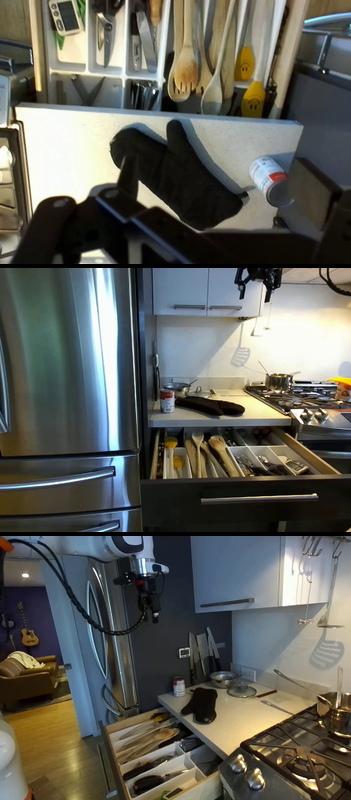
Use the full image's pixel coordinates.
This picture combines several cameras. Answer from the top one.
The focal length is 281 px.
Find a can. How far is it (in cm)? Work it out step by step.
Position in the image: (268, 181)
Edge pixels: (256, 159), (288, 203)
Size in pixels = √((288 − 256)² + (203 − 159)²) = 54 px
Physical size ≈ 12.8 cm
Depth = focal length × physical size / size in pixels = 281 × 12.8 / 54 = 66.6 cm
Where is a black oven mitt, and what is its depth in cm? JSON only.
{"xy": [178, 181], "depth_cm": 66.4}
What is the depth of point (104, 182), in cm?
69.1
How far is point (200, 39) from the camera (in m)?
0.699
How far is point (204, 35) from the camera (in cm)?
70.5
